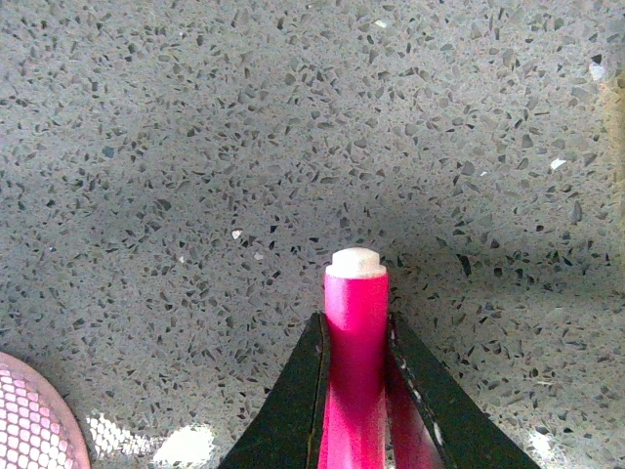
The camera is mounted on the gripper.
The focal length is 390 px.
Could you estimate how far the point at (586, 279) is from the camera? Use millimeters. Digits only.
93
Between the point at (115, 386) and the point at (596, 424), which is nearer the lens?
point at (596, 424)
Say how far the point at (50, 424) is from the point at (63, 277). Use millimeters. Digits only.
43
In three-dimensional space, how far apart are the point at (17, 44) and the point at (586, 279)? Use millimeters. Digits only.
169
The point at (596, 424) from the point at (115, 386), distance? Use millimeters. Digits only.
132
Estimate how far from the lens the point at (63, 277) is. Use millimeters. Digits only.
118
